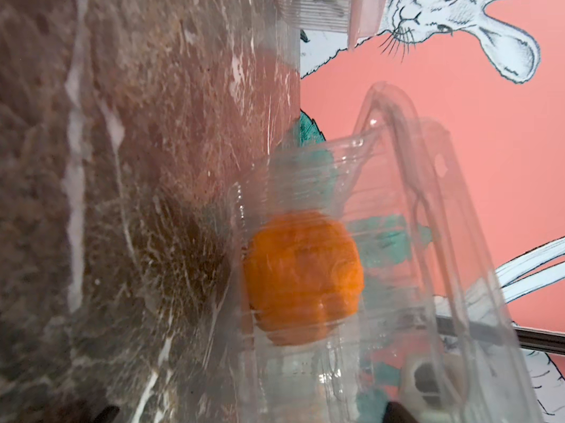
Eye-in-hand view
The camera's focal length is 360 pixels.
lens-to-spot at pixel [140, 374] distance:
0.11 meters.
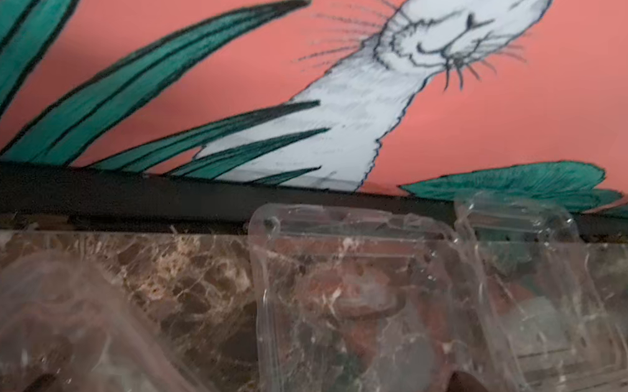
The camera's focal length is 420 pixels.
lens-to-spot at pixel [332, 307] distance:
0.25 meters.
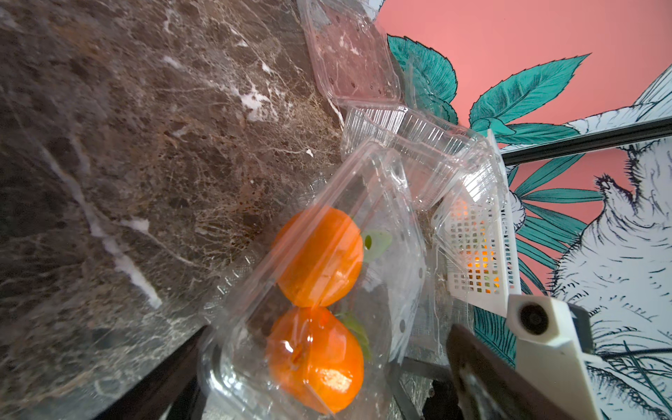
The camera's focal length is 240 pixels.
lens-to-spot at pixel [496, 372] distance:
0.07 meters.
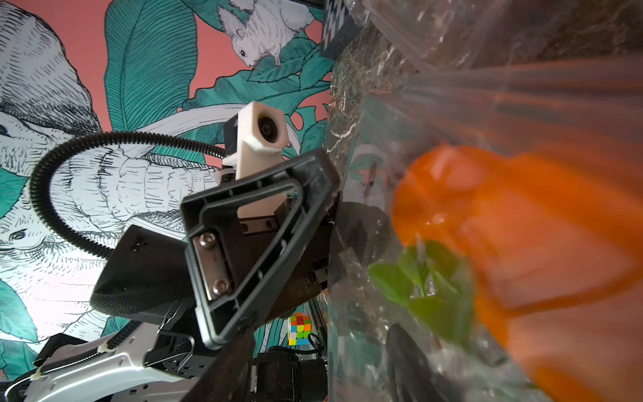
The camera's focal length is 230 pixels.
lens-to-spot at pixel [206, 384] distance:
0.06 meters.
